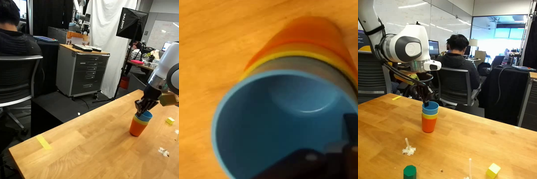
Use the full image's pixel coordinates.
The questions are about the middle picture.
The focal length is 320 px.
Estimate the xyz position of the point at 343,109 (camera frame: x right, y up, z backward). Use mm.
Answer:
(51, -13, -216)

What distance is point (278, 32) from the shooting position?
0.810 ft

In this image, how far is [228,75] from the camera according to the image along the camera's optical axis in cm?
29.6

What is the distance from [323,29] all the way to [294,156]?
13.0cm

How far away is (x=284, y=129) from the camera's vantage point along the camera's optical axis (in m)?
0.216

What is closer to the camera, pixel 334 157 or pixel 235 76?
pixel 334 157

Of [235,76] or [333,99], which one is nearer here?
[333,99]

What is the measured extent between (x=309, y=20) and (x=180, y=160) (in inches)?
7.97

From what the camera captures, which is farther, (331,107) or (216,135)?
(331,107)

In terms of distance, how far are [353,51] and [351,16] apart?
1.20 inches

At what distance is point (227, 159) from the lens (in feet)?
0.549

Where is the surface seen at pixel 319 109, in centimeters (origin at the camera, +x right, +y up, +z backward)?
(3.6, -1.5, -22.9)

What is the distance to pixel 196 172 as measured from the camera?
35.6 cm

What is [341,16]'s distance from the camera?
25.8 cm

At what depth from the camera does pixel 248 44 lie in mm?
279

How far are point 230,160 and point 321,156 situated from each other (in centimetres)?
6.4

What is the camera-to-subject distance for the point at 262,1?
261 millimetres
